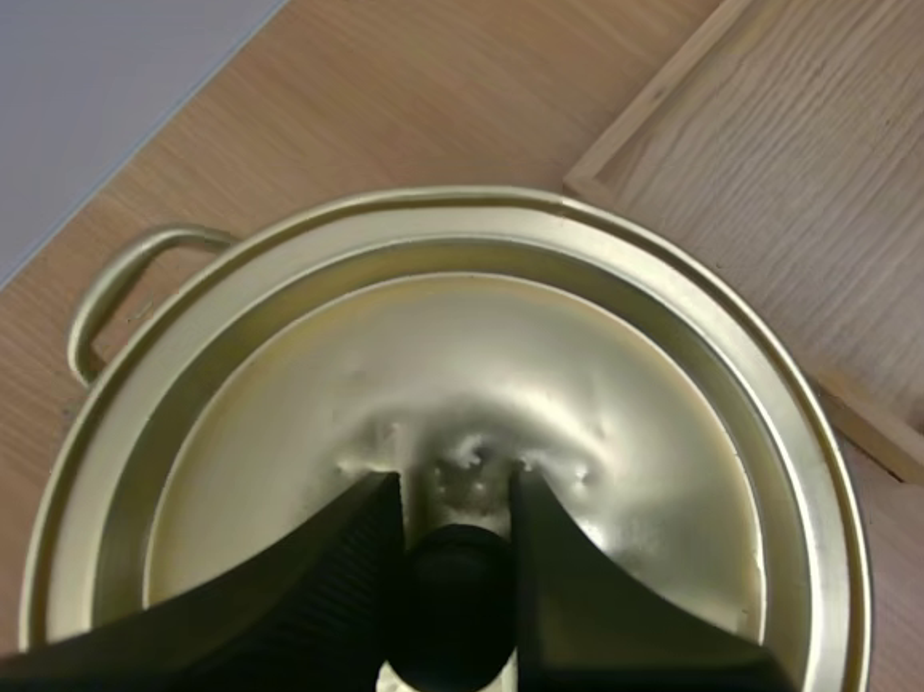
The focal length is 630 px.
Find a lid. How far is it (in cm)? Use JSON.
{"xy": [450, 338], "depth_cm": 14.2}
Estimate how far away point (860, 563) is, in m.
0.126
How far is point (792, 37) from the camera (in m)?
0.238
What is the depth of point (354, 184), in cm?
24.5
